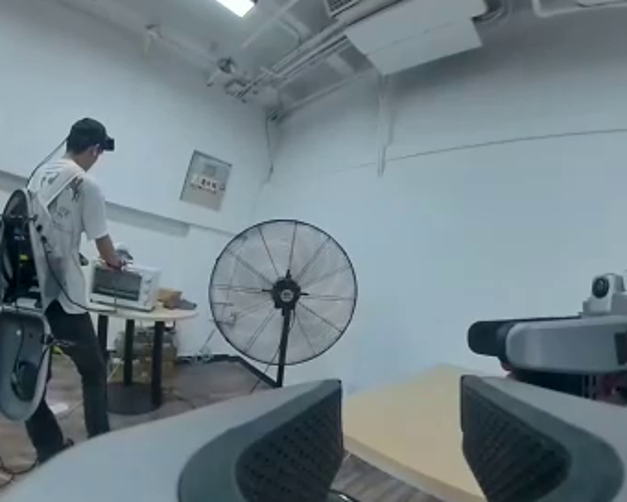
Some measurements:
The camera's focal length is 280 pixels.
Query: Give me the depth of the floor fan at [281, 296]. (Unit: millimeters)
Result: 1496mm.
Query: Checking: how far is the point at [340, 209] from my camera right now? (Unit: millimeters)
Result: 2452mm.
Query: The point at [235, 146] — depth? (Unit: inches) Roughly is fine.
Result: 132in.
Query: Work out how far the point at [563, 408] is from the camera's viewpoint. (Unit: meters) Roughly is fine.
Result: 0.05m.
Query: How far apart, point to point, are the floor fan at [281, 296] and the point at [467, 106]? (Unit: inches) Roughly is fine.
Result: 71in.
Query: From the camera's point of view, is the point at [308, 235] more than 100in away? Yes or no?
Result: No.
